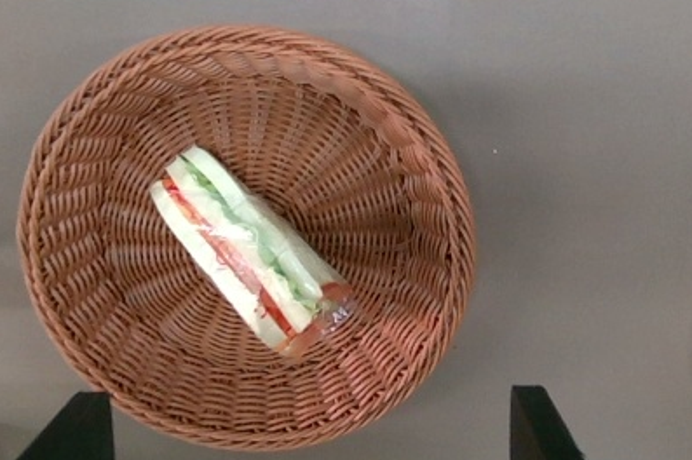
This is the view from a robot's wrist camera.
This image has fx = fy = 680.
> In the picture, would the sandwich be moved right or left to get to the basket at (389, 143)?
right
> Which direction in the image, down or up, should the basket at (389, 143) be moved toward the sandwich?
down
> Does the sandwich have a width smaller than 0.037 m? Return a boolean.
false
